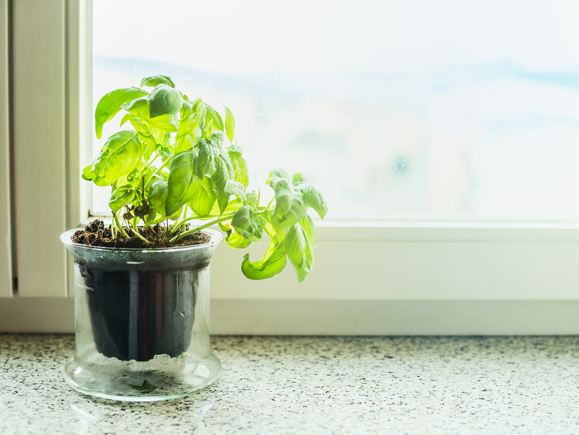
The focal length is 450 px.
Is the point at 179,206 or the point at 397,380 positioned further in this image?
the point at 397,380

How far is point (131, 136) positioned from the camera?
20.5 inches

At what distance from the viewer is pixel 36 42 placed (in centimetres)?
71

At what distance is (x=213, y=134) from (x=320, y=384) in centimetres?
37

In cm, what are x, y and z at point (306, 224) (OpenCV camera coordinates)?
(2, 1, 56)

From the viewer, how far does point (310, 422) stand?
0.53 meters

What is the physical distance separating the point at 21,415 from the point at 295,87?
0.62 meters

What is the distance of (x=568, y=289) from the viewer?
778 mm

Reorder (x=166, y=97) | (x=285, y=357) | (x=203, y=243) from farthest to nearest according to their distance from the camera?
(x=285, y=357)
(x=203, y=243)
(x=166, y=97)

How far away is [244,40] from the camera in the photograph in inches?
31.0

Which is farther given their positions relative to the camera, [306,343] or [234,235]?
[306,343]

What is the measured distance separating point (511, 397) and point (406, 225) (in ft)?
1.01

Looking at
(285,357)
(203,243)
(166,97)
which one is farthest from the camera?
(285,357)

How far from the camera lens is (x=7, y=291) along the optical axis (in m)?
0.75

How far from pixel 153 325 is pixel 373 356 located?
362mm

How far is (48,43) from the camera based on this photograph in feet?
2.32

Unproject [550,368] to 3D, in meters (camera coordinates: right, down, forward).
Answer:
(0.40, 0.23, 0.69)

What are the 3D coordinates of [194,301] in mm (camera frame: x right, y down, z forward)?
(-125, 110, 593)

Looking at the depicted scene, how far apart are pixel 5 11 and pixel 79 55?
0.12 metres

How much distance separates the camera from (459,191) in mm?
825

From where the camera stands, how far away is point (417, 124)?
0.81 meters

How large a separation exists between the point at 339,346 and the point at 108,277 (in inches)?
15.9

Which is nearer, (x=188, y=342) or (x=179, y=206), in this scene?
(x=179, y=206)
